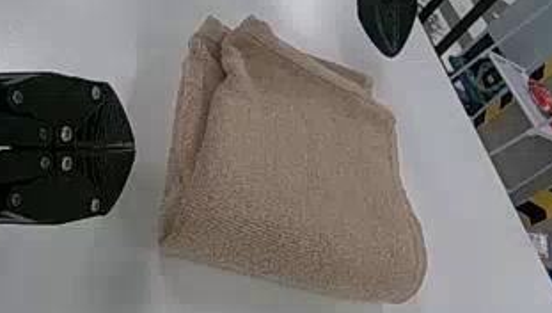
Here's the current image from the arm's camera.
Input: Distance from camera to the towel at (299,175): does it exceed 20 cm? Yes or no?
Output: yes
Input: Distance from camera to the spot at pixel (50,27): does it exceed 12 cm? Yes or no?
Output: yes
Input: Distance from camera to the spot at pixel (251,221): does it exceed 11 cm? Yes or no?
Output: yes
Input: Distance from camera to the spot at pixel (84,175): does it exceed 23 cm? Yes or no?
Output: no
